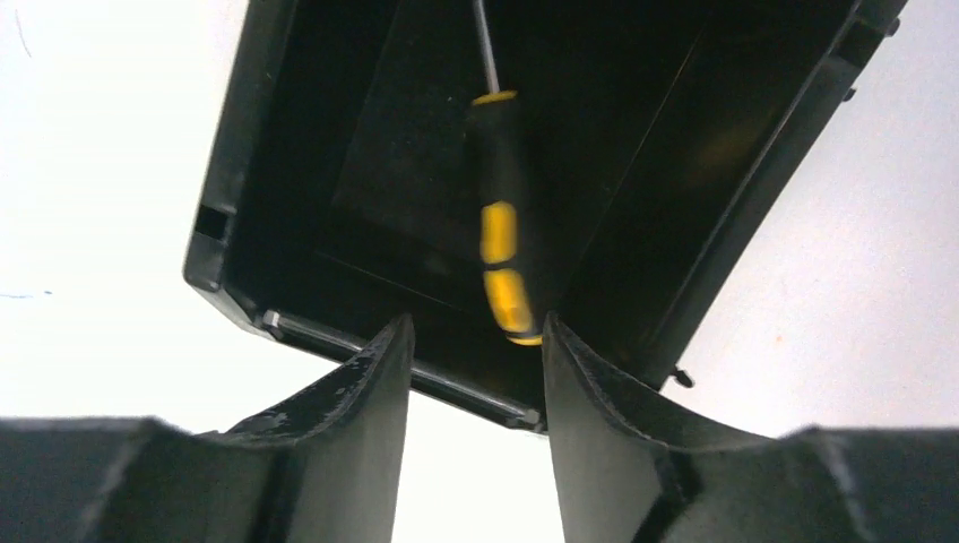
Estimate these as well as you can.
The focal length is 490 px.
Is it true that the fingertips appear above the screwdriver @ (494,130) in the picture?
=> no
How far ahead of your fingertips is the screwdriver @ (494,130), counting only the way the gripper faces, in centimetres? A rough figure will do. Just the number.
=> 6
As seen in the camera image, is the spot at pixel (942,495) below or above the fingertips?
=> below
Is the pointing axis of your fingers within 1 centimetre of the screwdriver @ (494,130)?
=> no
